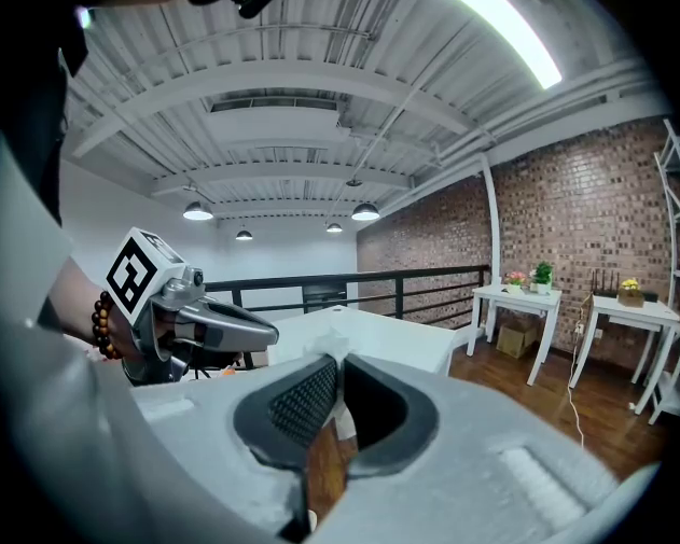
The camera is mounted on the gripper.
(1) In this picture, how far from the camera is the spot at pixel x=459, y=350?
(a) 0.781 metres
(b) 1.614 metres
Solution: (b)
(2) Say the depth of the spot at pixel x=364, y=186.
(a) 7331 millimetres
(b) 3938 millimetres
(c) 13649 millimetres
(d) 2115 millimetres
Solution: (b)
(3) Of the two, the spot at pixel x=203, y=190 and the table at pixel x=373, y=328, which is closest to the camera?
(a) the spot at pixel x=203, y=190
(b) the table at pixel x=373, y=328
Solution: (b)
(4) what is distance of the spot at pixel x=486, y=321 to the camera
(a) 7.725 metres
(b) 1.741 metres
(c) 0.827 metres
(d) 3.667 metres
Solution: (b)
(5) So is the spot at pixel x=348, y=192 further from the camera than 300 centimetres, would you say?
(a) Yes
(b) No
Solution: (a)
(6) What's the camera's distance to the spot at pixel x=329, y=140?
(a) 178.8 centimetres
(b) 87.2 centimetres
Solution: (a)
